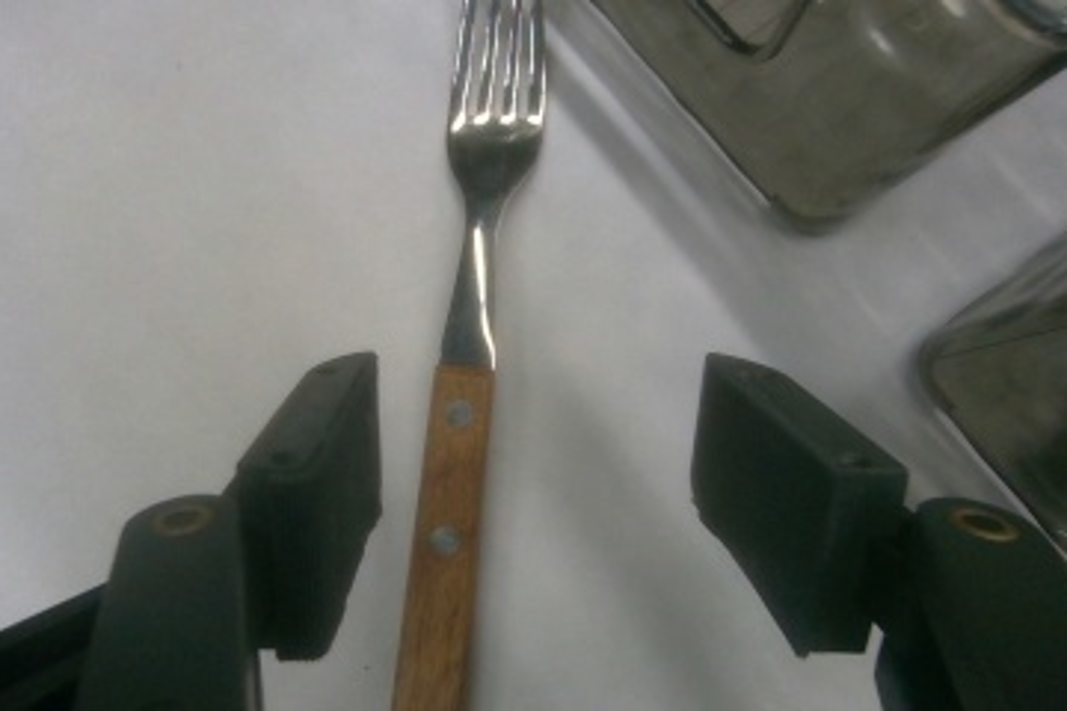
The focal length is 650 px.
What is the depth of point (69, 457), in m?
0.156
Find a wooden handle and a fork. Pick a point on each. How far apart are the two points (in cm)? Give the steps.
Wooden handle: at (440, 558), depth ~ 13.6 cm
Fork: at (499, 66), depth ~ 16.5 cm
Difference across the image ~ 11.8 cm
Depth difference = 16.5 - 13.6 = 2.9 cm
Straight-line distance = sqrt(difference across the image**2 + depth difference**2) = sqrt(11.8**2 + 2.9**2) = 12.2 cm
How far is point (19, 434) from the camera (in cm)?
15.8
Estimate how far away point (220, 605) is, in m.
0.055
